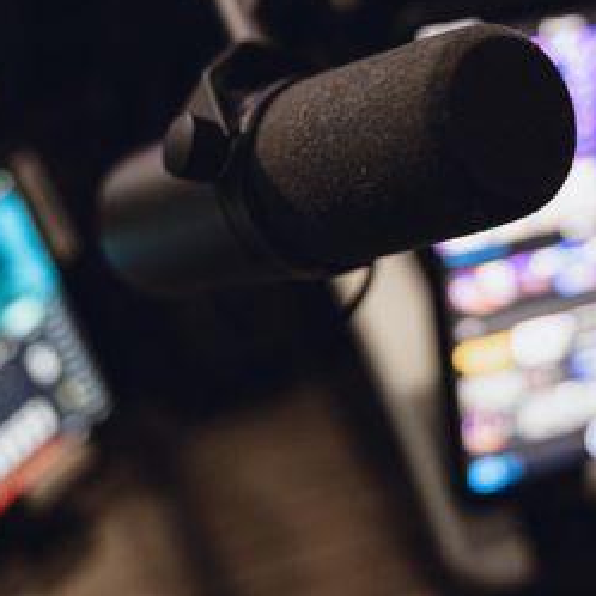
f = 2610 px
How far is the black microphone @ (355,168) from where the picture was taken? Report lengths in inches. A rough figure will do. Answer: 34 in.
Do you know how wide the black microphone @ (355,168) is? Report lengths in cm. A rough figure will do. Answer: 6 cm.
